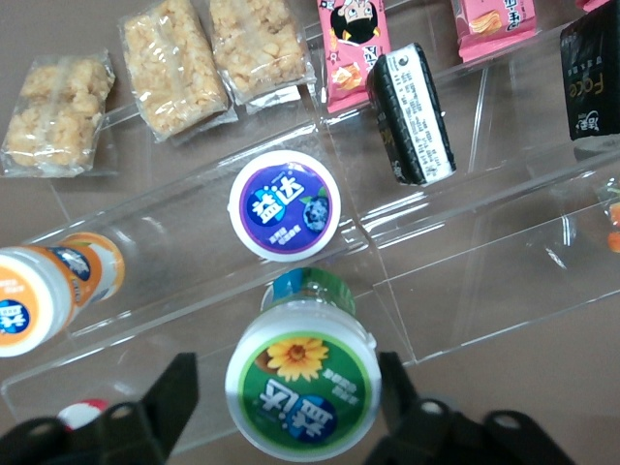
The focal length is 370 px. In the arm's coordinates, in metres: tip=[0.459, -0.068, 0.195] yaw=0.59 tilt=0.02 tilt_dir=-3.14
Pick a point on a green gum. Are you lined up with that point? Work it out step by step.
Green gum: pixel (302, 387)
Going straight down, the gripper lands at: (290, 361)
Offset right in the image ≈ 0.006 m
Offset up in the image ≈ 0.004 m
Image right, in the arm's axes = (cos(yaw), sin(yaw)) = (cos(0.59), sin(0.59)) = (0.831, 0.556)
Image up, in the arm's axes = (-sin(yaw), cos(yaw)) = (-0.556, 0.831)
Move = offset right * image right + offset up * image up = 0.006 * (0.831, 0.556) + 0.004 * (-0.556, 0.831) = (0.003, 0.007) m
Goal = tip + move = (0.459, -0.068) + (0.003, 0.007) = (0.462, -0.061) m
Distance to move = sqrt(0.003^2 + 0.007^2) = 0.008 m
Lined up (within 0.02 m)? 0.008 < 0.02, so yes
